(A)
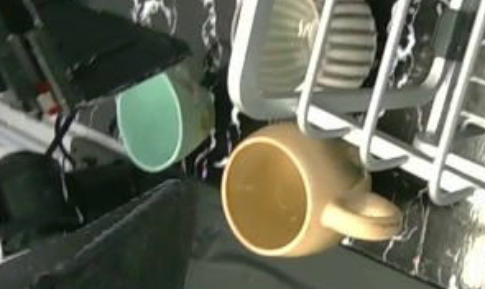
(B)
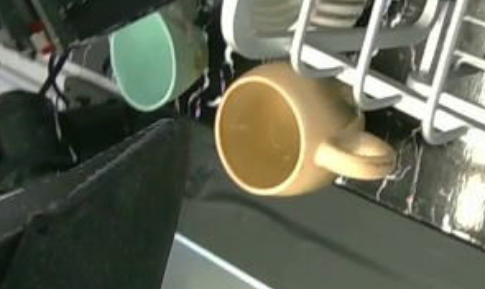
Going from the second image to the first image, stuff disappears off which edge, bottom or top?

bottom

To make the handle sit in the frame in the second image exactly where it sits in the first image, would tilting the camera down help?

no

